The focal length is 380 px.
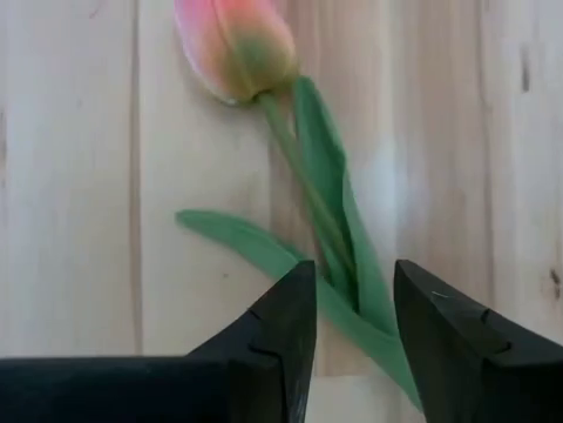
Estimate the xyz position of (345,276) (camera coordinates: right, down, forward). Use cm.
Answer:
(2.2, 2.2, 12.8)

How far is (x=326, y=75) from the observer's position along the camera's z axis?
5.26 inches

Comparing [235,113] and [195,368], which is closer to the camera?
[195,368]

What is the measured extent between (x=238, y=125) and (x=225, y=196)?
1.00 inches

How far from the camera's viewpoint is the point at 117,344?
133 millimetres

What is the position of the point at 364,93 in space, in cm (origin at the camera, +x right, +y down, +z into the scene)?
(3.0, -4.2, 13.3)

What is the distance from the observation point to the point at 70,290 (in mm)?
135

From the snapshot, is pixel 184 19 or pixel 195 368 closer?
pixel 195 368

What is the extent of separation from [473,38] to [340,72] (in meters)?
0.05

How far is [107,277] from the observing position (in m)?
0.13

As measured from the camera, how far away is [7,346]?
0.14 metres

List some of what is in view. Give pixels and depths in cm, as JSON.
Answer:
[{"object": "single pink tulip", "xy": [237, 49], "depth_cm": 11.7}]

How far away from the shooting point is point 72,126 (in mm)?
137

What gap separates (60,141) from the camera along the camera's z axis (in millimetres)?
137

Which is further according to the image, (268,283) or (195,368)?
(268,283)

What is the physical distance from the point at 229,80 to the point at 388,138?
2.25 inches

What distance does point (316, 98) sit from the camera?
13.2cm
